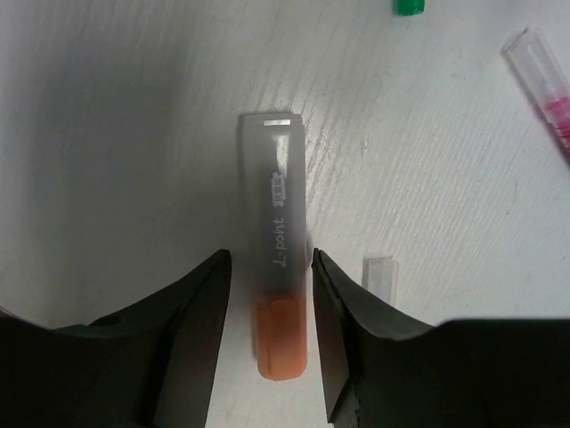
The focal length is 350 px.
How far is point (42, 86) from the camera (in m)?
0.118
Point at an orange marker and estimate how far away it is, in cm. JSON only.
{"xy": [273, 137], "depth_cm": 13.1}
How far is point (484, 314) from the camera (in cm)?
18.9
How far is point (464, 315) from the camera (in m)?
0.186
